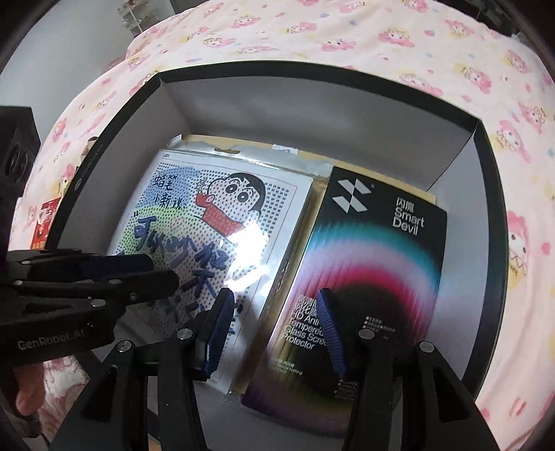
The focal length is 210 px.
**How far off is the surface at 350,137 from whoever took this picture, in millimetres? Answer in JSON.**
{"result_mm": 163}

**Quick one: the surface at 293,409 nearer the lens than the surface at 133,92? Answer in JSON.**
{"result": true}

**Depth ordering question: the surface at 402,375 in front of the surface at 375,128 relative to the camera? Answer in JSON.**
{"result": true}

**Does the gap between the lens and the surface at 272,170 exceed 70 mm? Answer in JSON.**
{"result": true}

**What's the camera's distance to the surface at 272,160, in millimetres? Answer in JSON.**
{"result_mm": 172}

**Estimate how far the surface at 402,375 lies from the surface at 350,137 in the physical scene. [millimetres] Answer in JSON.**
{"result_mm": 175}

**Straight-line distance, the surface at 375,128 to the surface at 133,92, in millimetres? Answer in JSON.**
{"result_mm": 479}

